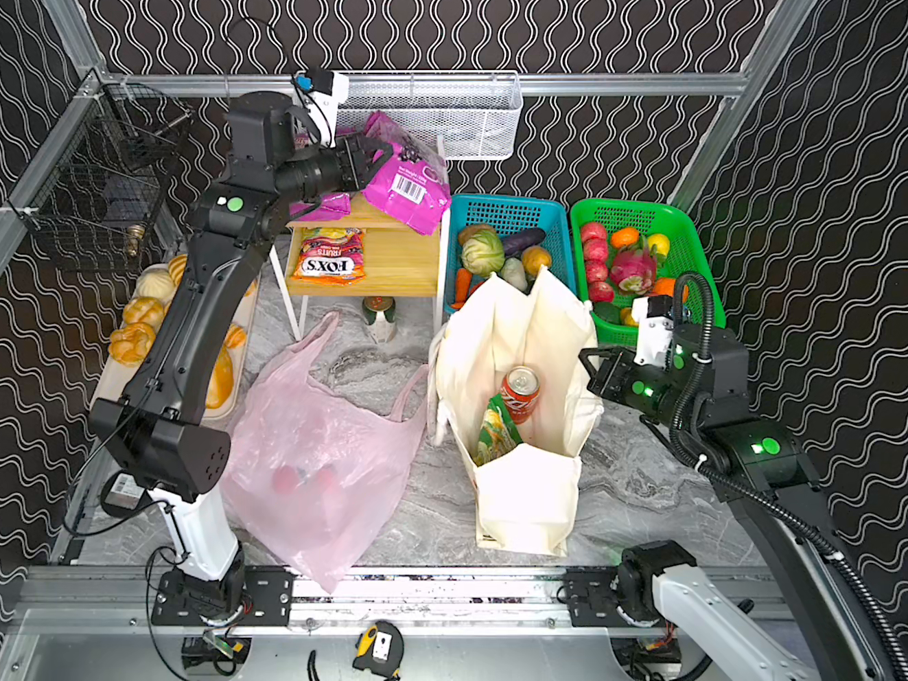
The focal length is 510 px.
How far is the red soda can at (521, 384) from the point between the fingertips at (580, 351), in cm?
15.8
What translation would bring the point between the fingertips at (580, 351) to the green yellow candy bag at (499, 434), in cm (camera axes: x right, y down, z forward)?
-9.5, 14.3, 9.4
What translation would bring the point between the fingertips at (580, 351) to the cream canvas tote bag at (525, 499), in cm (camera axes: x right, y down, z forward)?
-9.5, 18.4, -6.5
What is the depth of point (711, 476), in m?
0.49
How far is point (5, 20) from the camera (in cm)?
73.6
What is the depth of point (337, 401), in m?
0.93
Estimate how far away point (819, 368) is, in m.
0.79
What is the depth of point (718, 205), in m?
1.06
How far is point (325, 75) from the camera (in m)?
0.61
